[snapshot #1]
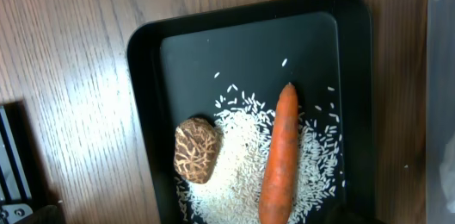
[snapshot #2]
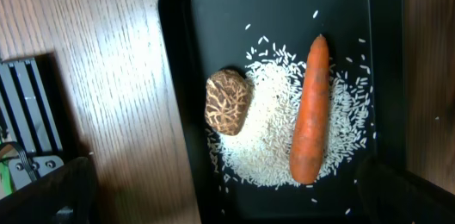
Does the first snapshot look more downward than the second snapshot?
no
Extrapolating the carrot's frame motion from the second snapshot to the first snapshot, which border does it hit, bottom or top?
bottom
